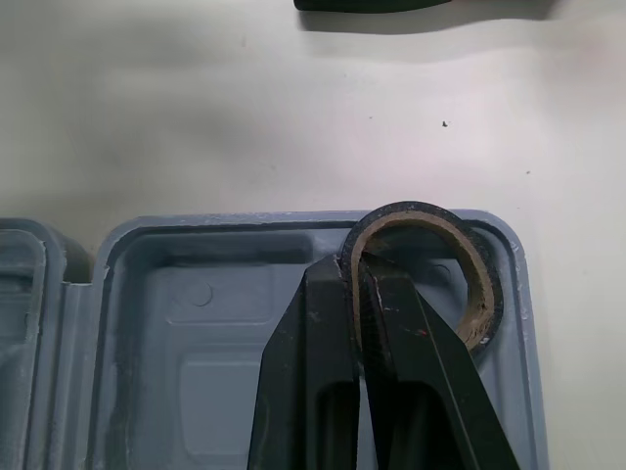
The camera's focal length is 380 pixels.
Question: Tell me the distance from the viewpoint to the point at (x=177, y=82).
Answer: Roughly 5.5 inches

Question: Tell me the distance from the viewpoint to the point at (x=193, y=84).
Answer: Roughly 5.5 inches

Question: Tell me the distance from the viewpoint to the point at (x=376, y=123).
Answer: Roughly 5.2 inches

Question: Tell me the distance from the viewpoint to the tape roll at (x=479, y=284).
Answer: Roughly 3.8 inches

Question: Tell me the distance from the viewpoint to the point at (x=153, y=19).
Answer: Roughly 5.7 inches

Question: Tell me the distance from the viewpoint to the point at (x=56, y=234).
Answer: Roughly 4.4 inches

